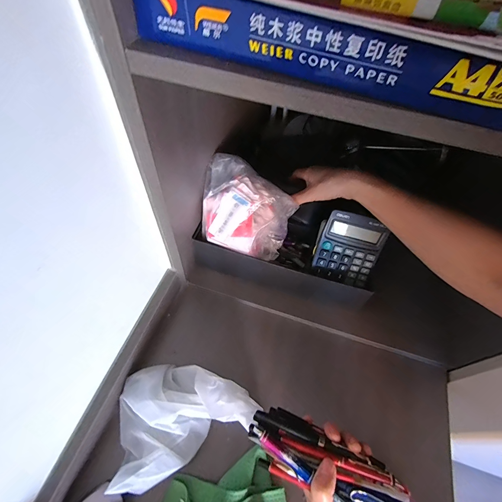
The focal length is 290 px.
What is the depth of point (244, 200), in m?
0.461
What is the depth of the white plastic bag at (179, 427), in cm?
39.9
